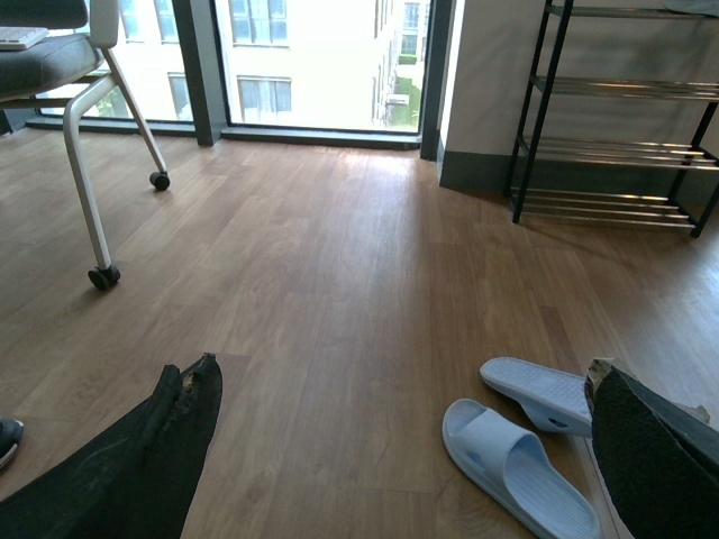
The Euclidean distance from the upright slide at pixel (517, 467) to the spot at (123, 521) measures 24.0 in.
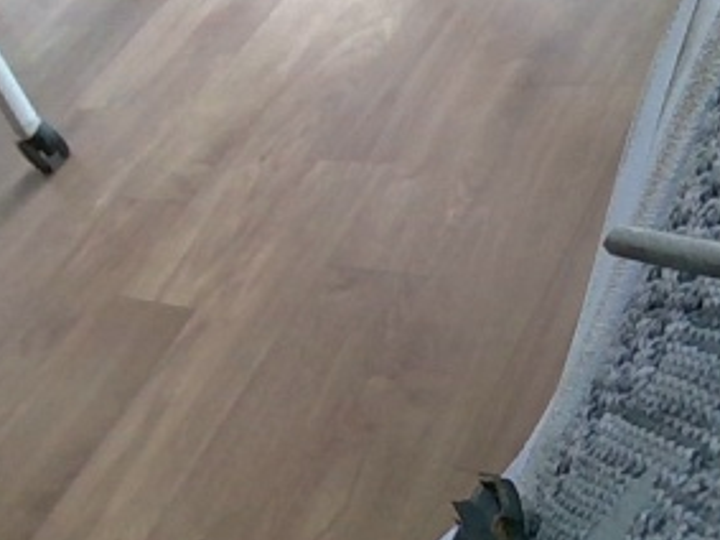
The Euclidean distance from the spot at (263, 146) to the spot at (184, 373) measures 12.5 in.
